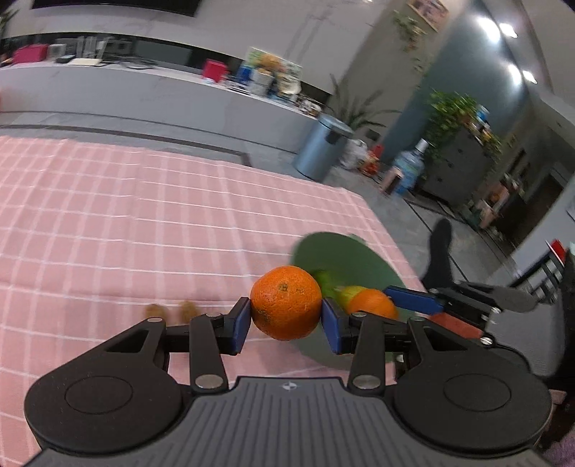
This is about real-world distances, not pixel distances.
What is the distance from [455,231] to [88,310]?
311.8 centimetres

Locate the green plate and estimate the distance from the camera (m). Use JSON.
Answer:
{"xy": [341, 255], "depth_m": 0.393}

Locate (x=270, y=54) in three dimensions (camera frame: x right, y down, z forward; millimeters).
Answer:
(-112, -1245, 1489)

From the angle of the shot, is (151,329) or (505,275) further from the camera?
(505,275)

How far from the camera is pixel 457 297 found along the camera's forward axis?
18.2 centimetres

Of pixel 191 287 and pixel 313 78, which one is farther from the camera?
pixel 313 78

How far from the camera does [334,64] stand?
1671mm

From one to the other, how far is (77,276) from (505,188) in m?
5.233

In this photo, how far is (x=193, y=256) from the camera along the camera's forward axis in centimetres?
34.2

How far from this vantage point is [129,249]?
0.980 ft

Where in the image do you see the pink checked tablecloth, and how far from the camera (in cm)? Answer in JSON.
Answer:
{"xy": [143, 223], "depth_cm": 33.9}

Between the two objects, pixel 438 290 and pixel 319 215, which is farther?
pixel 319 215

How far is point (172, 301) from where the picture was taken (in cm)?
28.0

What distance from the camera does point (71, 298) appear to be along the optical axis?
0.216m

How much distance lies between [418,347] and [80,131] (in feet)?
5.334

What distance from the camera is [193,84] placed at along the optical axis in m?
1.303

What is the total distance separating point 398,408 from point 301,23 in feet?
6.552

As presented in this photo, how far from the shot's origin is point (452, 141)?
219.3 centimetres

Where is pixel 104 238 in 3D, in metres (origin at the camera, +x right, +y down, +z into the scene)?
(-0.236, -0.002, 0.290)
